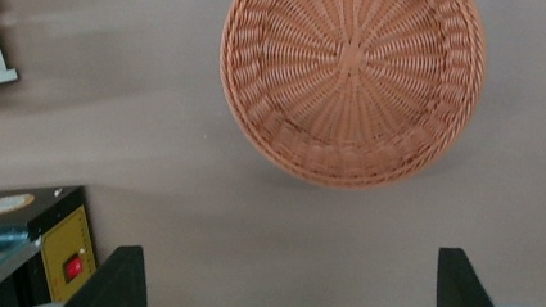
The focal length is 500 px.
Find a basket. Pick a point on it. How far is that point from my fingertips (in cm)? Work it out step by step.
Where the fingertips would meet: at (295, 254), depth ≈ 16.3 cm
Basket: at (351, 57), depth ≈ 59.3 cm
Forward = object depth - fingertip depth = 59.3 - 16.3 = 43.0 cm
Right of the fingertips ≈ 3.5 cm
Down from the fingertips ≈ -9.8 cm
Straight-line distance = √(forward² + right² + down²) = √(43.0² + 3.5² + (-9.8)²) = 44.2 cm
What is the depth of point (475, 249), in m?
0.647
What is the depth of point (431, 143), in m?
0.573
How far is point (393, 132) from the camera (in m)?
0.604
